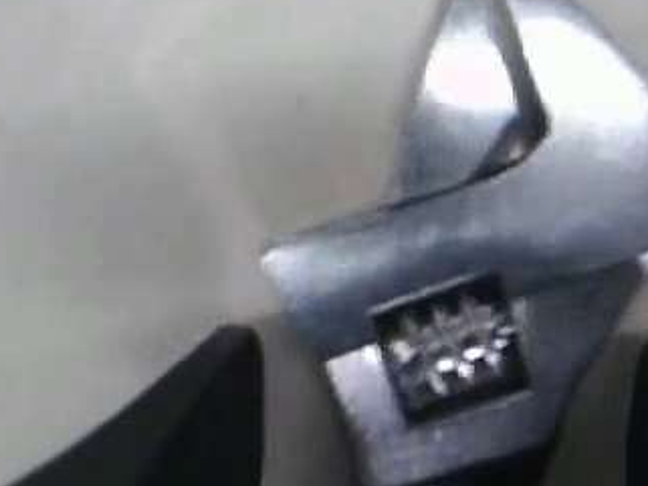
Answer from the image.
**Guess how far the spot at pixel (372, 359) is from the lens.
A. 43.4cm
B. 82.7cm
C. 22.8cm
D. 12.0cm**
D.

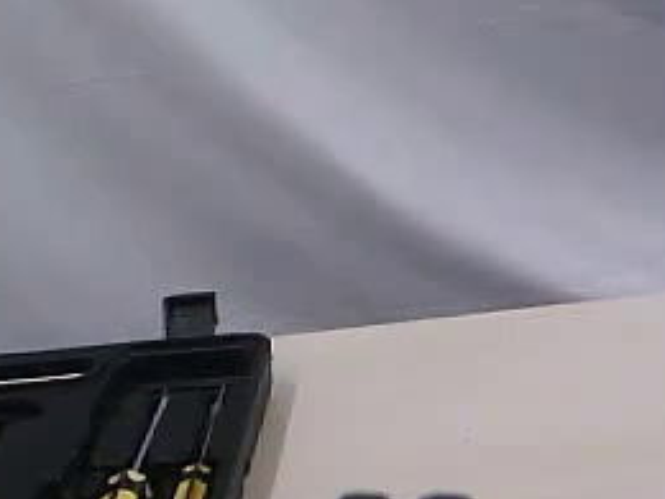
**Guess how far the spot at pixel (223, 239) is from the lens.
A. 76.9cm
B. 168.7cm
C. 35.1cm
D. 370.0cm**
A.

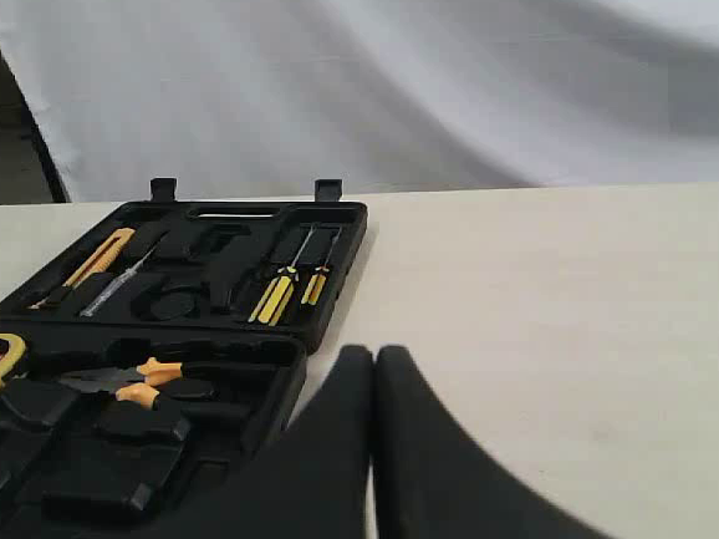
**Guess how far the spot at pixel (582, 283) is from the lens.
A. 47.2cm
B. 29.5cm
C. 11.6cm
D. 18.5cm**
A.

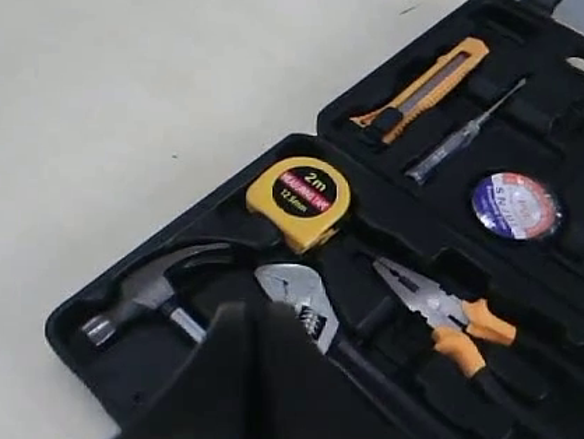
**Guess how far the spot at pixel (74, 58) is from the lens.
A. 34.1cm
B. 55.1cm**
B.

